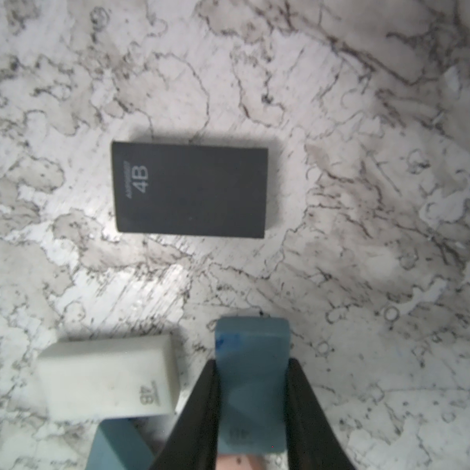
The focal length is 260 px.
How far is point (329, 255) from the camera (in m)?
0.093
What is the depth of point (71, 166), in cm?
8.9
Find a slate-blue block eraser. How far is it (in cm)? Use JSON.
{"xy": [251, 354], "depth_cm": 8.5}
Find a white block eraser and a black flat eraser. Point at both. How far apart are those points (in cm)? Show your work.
White block eraser: at (109, 377), depth ≈ 9.4 cm
Black flat eraser: at (190, 190), depth ≈ 8.0 cm
Offset in the image plane ≈ 6.9 cm
Depth offset = 9.4 - 8.0 = 1.4 cm
Straight-line distance = √(offset in the image plane² + depth offset²) = √(6.9² + 1.4²) = 7.0 cm
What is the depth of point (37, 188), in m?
0.091
